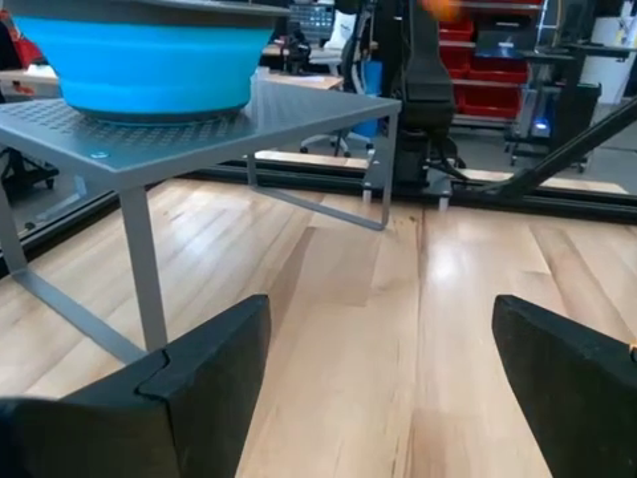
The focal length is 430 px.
the surface at (x=182, y=178) depth (from camera): 677 mm
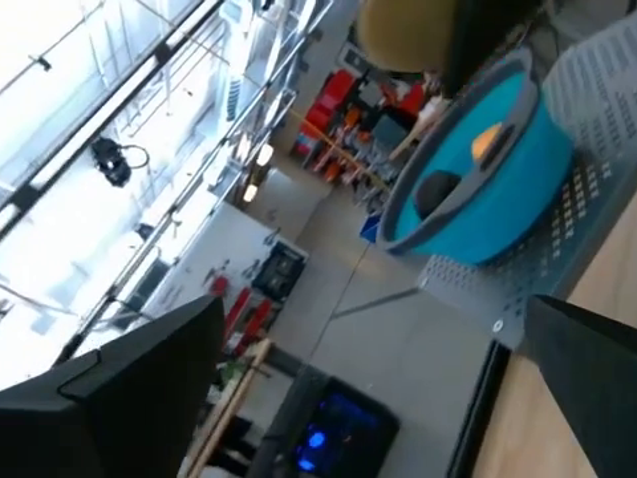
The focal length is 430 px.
the surface at (x=445, y=45) depth (from camera): 206 mm
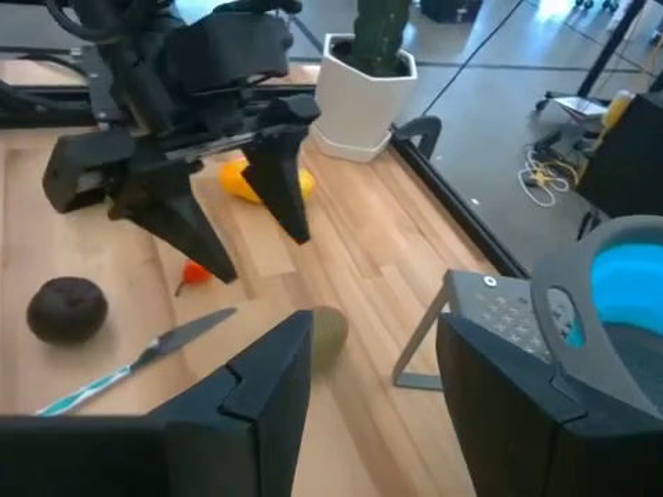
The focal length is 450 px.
the surface at (x=426, y=325) depth (from camera): 360 mm
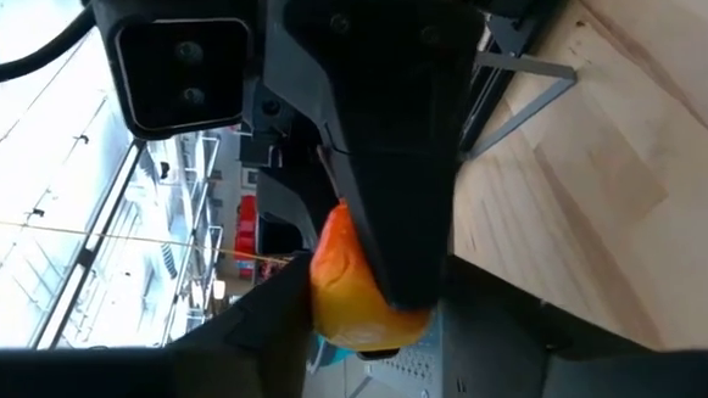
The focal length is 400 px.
the surface at (x=358, y=272) depth (from camera): 87 mm
